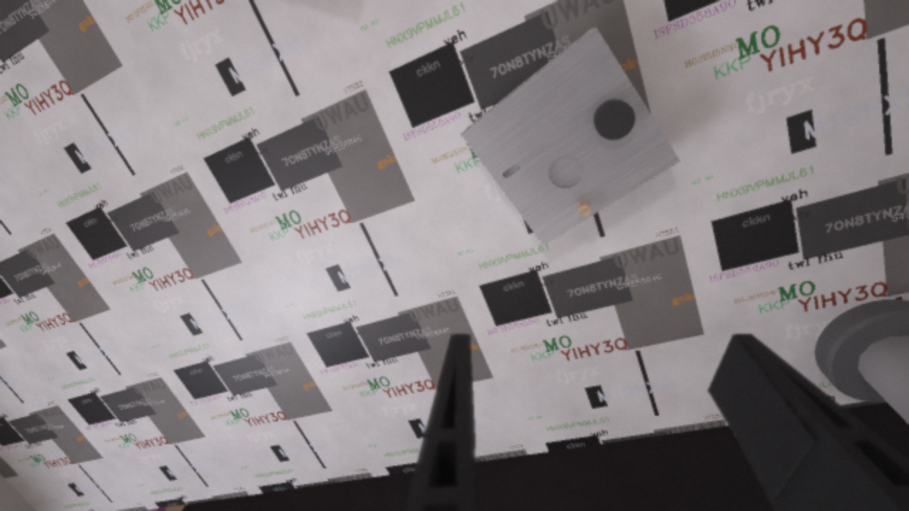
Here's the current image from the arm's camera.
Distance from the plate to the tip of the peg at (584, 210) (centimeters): 1.2
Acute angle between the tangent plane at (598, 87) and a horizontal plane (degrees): 0
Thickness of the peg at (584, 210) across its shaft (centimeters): 0.8
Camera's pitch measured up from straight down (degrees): 26
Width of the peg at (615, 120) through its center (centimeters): 2.5
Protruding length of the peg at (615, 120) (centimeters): 1.2
